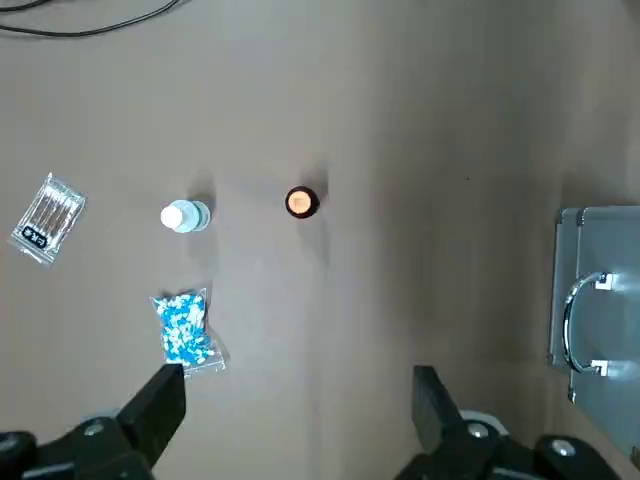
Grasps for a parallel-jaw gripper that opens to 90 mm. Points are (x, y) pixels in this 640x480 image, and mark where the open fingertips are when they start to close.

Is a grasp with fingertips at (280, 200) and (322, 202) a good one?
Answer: Yes

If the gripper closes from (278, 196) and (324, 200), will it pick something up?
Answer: Yes

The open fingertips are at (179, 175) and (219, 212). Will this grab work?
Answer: No

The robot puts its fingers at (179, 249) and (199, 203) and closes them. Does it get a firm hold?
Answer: No

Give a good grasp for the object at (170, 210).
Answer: [[182, 194], [184, 238]]

